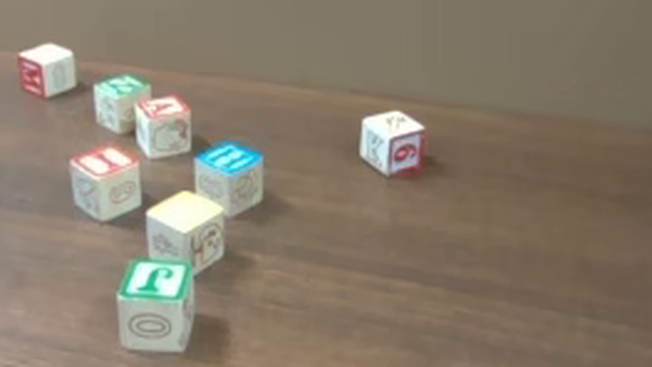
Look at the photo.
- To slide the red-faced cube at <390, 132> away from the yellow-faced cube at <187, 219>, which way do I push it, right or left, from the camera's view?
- Right
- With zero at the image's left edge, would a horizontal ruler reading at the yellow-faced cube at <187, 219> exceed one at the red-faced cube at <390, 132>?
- No
